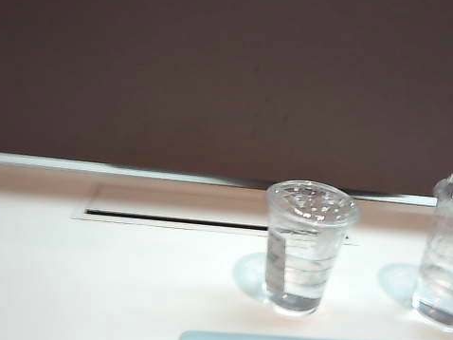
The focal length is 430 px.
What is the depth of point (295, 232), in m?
0.411
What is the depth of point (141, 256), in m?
0.531
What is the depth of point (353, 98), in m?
0.676
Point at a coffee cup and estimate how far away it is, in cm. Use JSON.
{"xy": [308, 246], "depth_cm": 41.7}
